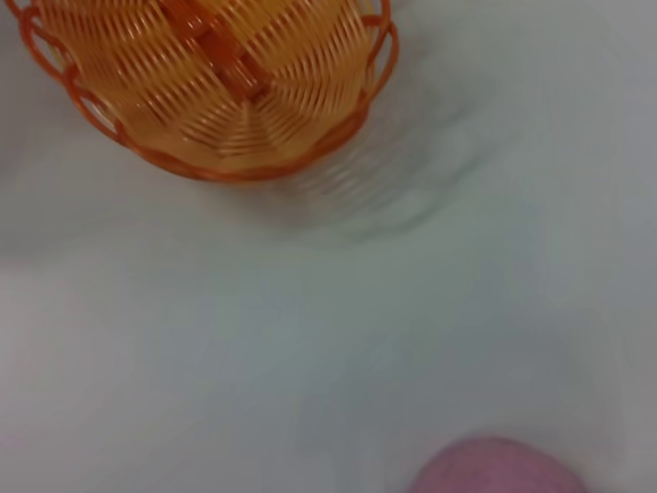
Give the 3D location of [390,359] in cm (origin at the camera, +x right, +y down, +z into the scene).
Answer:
(2.1, 4.2, 23.0)

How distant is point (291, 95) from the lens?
0.263 meters

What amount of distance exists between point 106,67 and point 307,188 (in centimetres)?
9.9

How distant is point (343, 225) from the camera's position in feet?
0.822

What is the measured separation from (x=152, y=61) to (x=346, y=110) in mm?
97

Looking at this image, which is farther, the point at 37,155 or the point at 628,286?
the point at 37,155

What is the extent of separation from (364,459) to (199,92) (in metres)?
0.165

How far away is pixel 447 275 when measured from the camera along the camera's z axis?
0.241 m

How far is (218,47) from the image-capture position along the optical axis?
0.278 metres

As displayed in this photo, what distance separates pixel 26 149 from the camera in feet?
0.889

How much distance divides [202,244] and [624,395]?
0.548 feet

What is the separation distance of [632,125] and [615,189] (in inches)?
1.21

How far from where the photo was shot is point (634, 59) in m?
0.270

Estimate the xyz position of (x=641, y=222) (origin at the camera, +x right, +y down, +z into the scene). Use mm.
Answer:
(119, -10, 244)

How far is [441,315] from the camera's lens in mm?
235

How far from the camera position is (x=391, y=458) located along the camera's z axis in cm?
21.8

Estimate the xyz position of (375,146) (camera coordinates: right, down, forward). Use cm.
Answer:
(1.7, -4.3, 26.3)

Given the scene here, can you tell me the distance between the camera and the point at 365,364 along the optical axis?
9.07 inches

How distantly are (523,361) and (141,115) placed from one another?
0.581 ft

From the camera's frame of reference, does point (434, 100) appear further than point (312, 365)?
Yes
